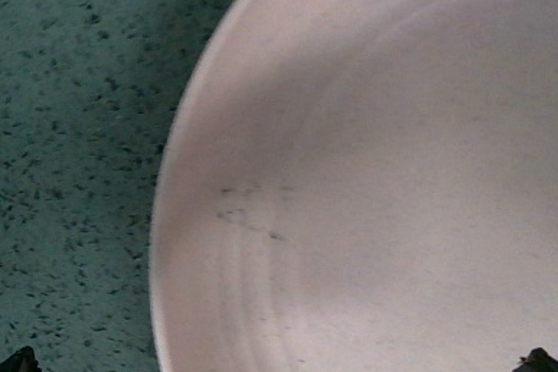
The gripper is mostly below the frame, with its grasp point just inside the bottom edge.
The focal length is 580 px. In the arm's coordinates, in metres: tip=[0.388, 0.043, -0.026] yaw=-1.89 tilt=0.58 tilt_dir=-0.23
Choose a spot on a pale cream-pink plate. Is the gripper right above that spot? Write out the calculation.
Pale cream-pink plate: pixel (421, 183)
Where the gripper would land: (264, 336)
Gap right in the image ~ 0.043 m
Gap up in the image ~ 0.044 m
Image right, in the arm's axes = (cos(yaw), sin(yaw)) = (cos(-1.89), sin(-1.89)) = (-0.314, -0.949)
Image up, in the arm's axes = (-sin(yaw), cos(yaw)) = (0.949, -0.314)
Move = gap right * image right + gap up * image up = 0.043 * (-0.314, -0.949) + 0.044 * (0.949, -0.314) = (0.028, -0.055) m
Target = tip + move = (0.388, 0.043) + (0.028, -0.055) = (0.416, -0.012) m
Distance to move = sqrt(0.028**2 + (-0.055)**2) = 0.062 m
Lined up (within 0.02 m)? 0.062 >= 0.02, so no
